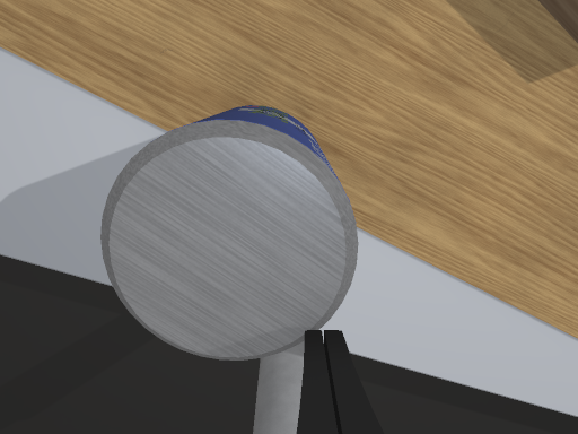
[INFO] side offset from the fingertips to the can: Left 2.6 centimeters.
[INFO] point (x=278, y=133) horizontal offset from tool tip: Left 1.2 centimeters.
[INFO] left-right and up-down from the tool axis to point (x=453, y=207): Right 8.1 centimeters, up 0.6 centimeters.
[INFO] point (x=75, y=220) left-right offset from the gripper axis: Left 12.8 centimeters.
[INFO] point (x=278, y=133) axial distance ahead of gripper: 0.8 centimeters.
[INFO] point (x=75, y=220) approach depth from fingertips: 11.6 centimeters.
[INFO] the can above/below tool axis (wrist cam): Up 3.1 centimeters.
